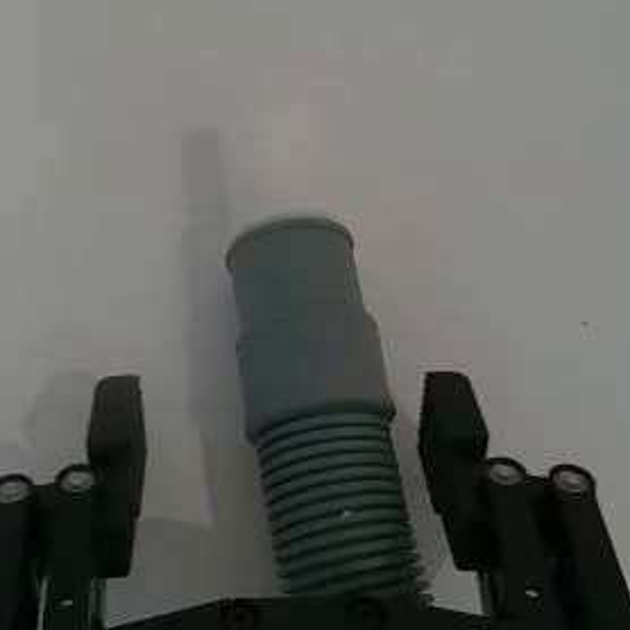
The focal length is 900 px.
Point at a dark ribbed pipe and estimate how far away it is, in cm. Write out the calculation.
Pixel: (325, 497)
Edge pixels: (245, 428), (392, 401)
Size in the image = √((392 − 245)² + (428 − 401)²) = 149 px
Physical size ≈ 2.7 cm
Distance from the camera = focal length × physical size / size in the image = 900 × 2.7 / 149 = 16.3 cm
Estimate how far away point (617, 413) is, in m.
0.181
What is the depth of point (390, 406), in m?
0.161
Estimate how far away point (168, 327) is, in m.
0.185
